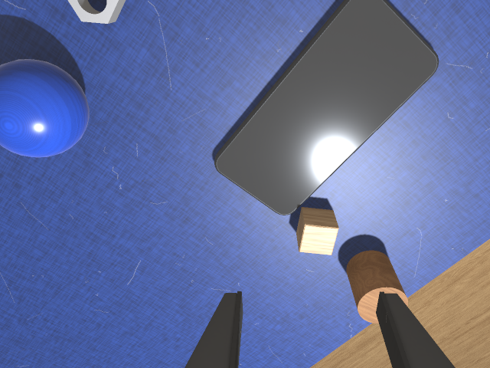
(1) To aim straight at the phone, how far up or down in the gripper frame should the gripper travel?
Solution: Up: 0.5 centimeters.
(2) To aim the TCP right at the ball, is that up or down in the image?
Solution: Up.
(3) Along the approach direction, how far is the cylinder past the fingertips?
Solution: 13.4 centimeters.
